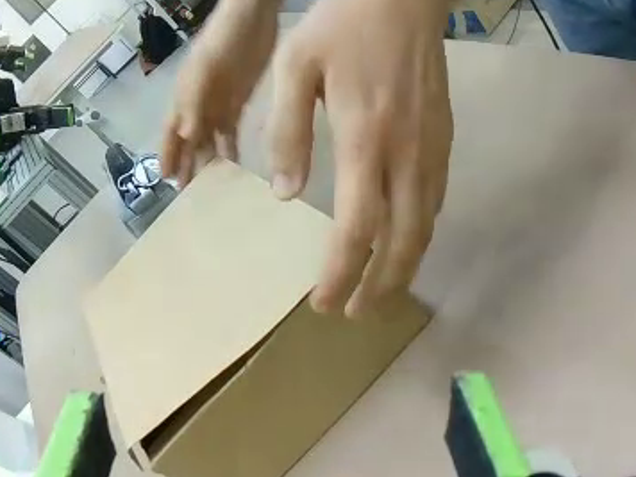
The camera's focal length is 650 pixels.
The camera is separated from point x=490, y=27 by 2281 millimeters.
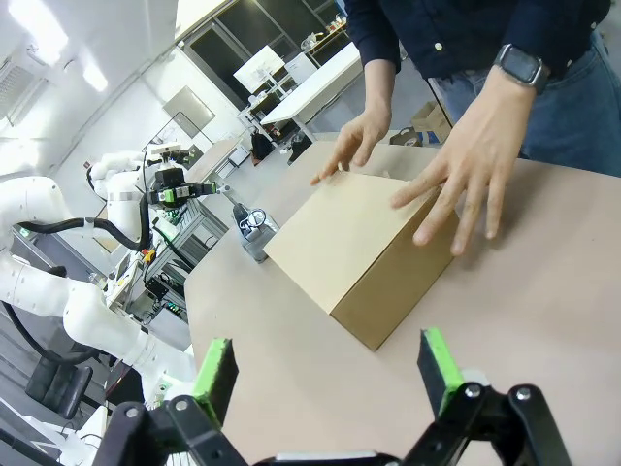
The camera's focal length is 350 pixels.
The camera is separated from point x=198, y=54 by 5065 millimeters.
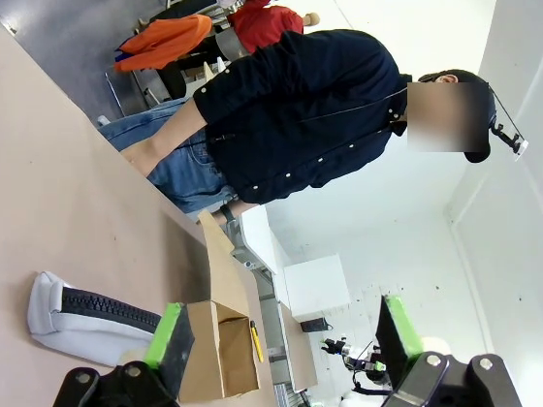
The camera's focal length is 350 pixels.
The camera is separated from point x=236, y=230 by 1550 millimeters.
